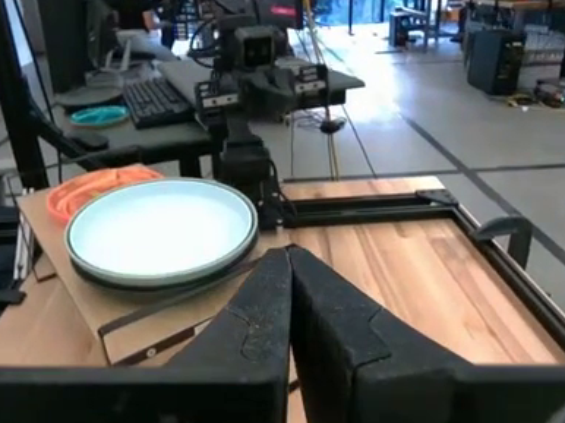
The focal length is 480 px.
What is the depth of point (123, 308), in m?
0.433
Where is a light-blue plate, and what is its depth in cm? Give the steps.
Pixel: (164, 231)
Endpoints: (68, 245), (256, 222)
Span in the image = √((256 - 68)² + (245 - 222)²) = 189 px
True span ≈ 18.8 cm
Distance from the camera = focal length × true span / span in the image = 480 × 18.8 / 189 = 47.7 cm
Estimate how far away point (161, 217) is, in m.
0.523
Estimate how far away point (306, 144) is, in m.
3.745
